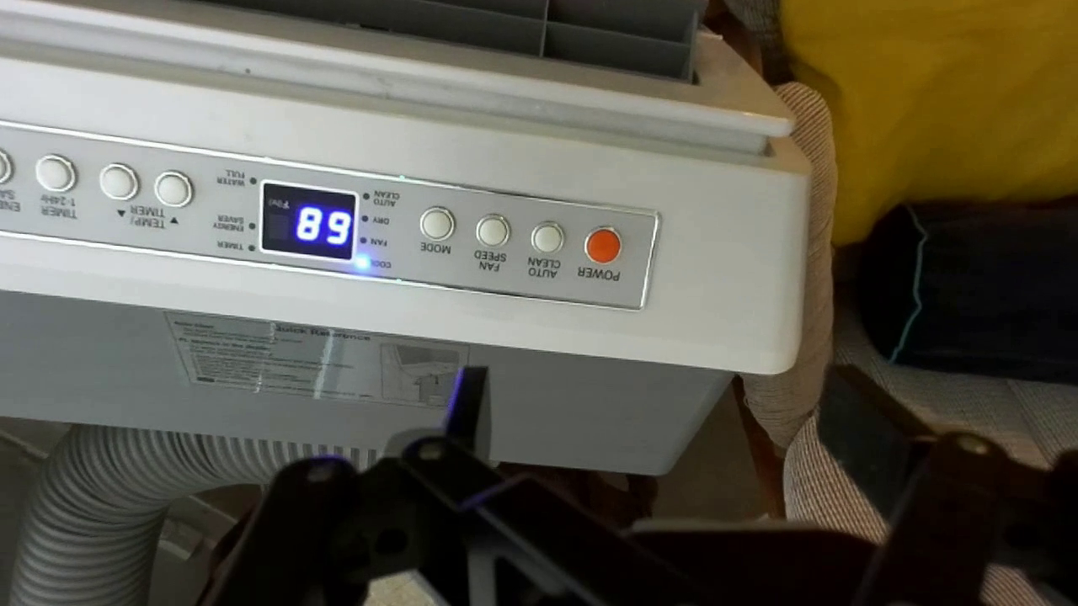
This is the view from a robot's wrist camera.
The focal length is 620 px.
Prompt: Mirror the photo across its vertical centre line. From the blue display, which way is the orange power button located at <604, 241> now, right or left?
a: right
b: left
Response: b

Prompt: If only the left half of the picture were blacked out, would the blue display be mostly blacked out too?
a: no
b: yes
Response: b

